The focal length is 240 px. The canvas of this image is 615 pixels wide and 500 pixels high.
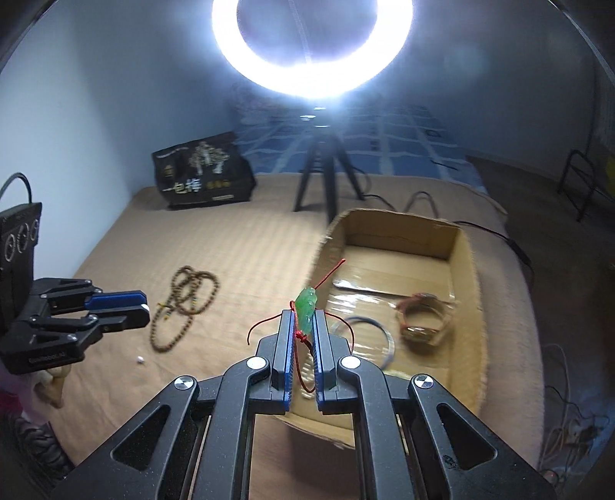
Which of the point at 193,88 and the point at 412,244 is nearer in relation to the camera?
the point at 412,244

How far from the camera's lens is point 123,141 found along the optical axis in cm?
52.5

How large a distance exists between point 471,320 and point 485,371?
6.3cm

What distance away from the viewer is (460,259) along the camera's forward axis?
0.247 m

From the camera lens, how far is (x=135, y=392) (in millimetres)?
219

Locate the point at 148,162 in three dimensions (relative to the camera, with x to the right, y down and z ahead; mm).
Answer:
(-535, -323, 650)

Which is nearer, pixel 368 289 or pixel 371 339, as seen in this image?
pixel 371 339

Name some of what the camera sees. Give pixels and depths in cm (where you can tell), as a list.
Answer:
- green jade pendant (306,305): 12.3 cm
- cardboard box (466,269): 22.3 cm
- thin bangle (384,339)
- small white bead (140,359): 25.0 cm
- brown bracelet (421,321)

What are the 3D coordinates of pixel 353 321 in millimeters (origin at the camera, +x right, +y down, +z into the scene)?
(57, 74, 256)

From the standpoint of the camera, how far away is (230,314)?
0.294 m

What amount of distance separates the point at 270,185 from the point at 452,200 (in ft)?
1.274

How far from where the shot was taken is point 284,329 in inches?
4.00

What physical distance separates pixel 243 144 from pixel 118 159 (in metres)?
0.466

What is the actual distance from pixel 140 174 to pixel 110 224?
0.656 feet

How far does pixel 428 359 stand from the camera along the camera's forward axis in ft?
0.677

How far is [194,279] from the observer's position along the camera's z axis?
13.54 inches

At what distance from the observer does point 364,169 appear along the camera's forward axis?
529 millimetres

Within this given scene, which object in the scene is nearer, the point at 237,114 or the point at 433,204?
the point at 433,204
